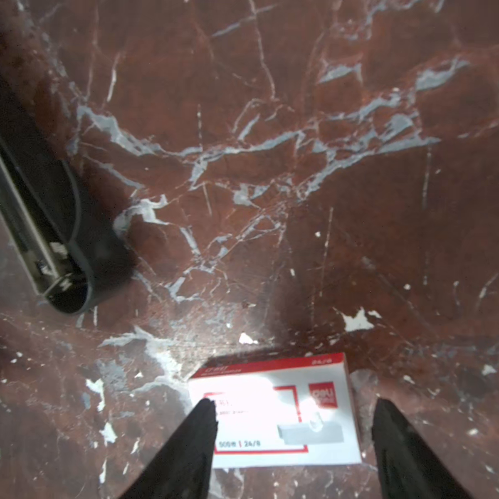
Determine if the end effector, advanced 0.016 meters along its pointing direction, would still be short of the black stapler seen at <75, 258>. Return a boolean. true
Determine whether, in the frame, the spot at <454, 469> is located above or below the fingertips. In the frame, the spot at <454, 469> is below the fingertips.
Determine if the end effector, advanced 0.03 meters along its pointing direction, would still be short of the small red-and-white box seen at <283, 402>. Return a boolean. false
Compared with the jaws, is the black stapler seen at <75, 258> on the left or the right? Left, that's it.
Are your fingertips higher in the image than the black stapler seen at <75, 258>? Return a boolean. False.
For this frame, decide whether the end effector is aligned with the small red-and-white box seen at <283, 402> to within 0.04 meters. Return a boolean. true
